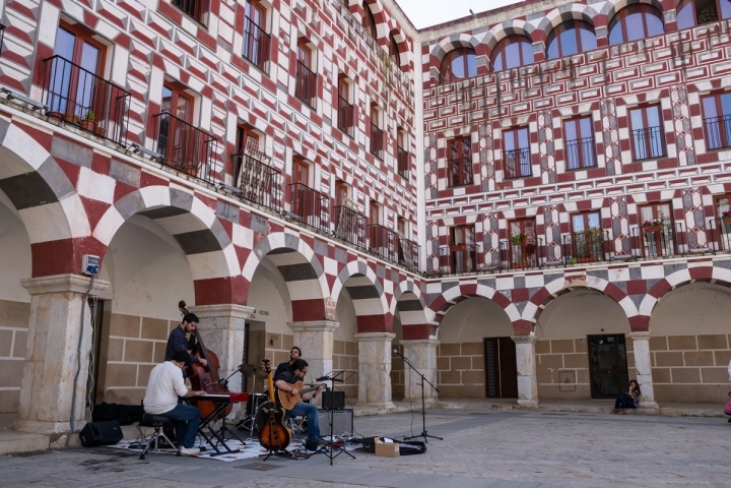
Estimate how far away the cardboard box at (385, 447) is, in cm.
728.9
